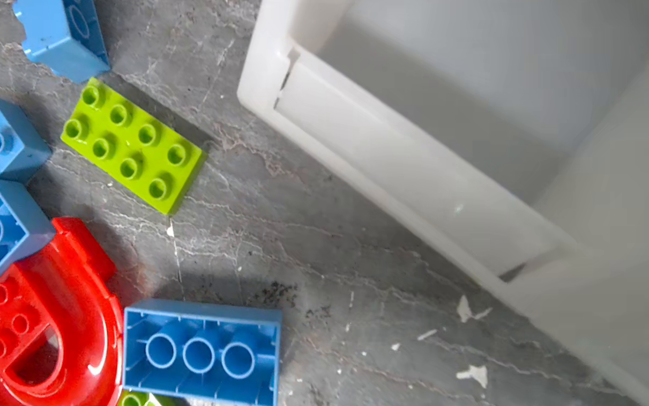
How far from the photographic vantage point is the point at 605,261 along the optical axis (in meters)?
0.112

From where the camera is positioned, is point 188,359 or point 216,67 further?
point 216,67

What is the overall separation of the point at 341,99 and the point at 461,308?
9.6 cm

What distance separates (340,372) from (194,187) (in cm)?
9.9

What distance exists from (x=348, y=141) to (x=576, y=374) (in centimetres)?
12.4

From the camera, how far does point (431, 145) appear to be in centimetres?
11.8

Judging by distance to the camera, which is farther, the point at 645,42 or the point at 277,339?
the point at 645,42

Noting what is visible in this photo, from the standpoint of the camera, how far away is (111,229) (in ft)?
0.501

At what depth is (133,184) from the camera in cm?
14.4

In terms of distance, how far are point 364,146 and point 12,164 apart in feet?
0.498

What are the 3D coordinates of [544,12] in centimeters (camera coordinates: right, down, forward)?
(7.8, -6.6, 16.6)

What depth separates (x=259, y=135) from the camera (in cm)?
15.9

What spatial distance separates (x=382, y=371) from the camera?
0.159 m

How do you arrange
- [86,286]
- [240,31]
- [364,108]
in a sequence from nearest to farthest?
[364,108] → [86,286] → [240,31]

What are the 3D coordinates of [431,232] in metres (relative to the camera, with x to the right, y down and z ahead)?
(0.032, 0.009, 0.130)

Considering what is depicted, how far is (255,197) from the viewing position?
0.518 ft

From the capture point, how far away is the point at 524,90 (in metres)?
0.165

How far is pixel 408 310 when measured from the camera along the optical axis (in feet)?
0.527

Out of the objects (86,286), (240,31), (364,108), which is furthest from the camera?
(240,31)

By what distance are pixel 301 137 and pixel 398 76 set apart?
0.182 ft

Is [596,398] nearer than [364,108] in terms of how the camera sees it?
No

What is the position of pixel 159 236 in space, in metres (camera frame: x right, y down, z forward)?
(-0.077, 0.015, 0.154)

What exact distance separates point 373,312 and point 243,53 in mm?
120
